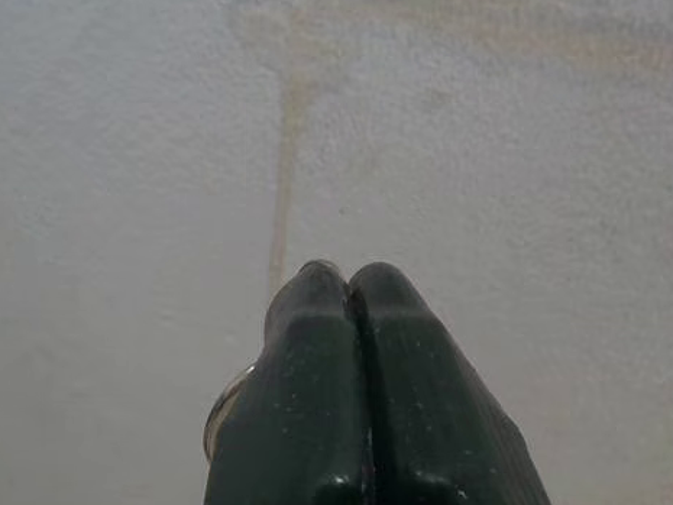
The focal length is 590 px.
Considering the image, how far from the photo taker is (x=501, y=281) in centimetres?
27.4

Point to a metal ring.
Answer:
[225,408]

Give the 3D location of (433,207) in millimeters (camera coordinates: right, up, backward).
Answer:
(43, 20, -267)

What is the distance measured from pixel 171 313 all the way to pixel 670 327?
0.257 m

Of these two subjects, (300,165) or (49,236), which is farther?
(49,236)

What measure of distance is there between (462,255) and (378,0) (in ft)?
0.380

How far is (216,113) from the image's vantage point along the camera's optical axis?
276mm

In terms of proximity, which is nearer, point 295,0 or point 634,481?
point 295,0

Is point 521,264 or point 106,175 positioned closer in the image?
point 521,264

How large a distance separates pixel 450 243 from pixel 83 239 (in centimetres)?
21.5

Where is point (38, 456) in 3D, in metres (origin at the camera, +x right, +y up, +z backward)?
(-0.249, -0.171, -0.470)

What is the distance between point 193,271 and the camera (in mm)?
325

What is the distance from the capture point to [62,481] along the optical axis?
47.6 cm

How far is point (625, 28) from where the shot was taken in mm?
216

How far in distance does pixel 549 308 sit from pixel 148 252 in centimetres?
21.3

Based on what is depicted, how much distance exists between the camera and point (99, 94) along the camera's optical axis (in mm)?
290

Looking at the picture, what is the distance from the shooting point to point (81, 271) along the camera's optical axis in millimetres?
353

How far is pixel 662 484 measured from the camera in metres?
0.300
